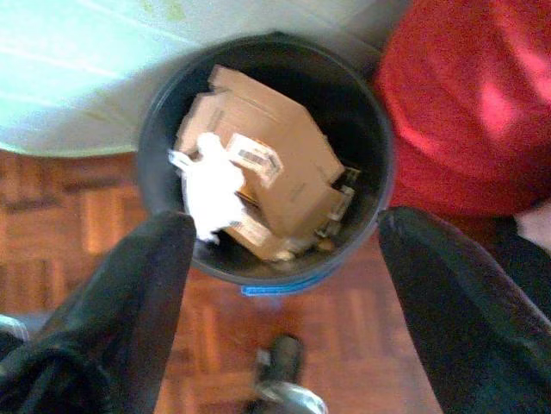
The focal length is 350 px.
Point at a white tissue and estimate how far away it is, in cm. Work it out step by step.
Location: (211, 180)
Opposite edges: (184, 198), (242, 175)
Size in pixels = sqrt((242 - 184)^2 + (198 - 175)^2) = 62 px
True size ≈ 8.9 cm
Distance from the camera = focal length * true size / size in pixels = 350 * 8.9 / 62 = 50.2 cm
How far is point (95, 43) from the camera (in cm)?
33.9
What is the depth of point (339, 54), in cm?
40.9
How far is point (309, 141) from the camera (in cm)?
44.9
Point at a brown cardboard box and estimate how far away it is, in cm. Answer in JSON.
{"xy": [297, 202], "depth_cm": 47.4}
